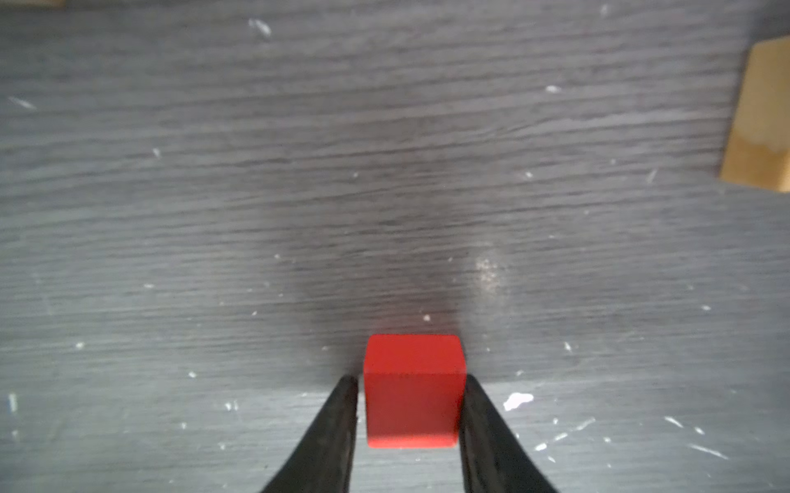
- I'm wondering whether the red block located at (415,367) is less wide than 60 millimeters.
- yes
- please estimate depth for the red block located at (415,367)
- about 3.1 inches
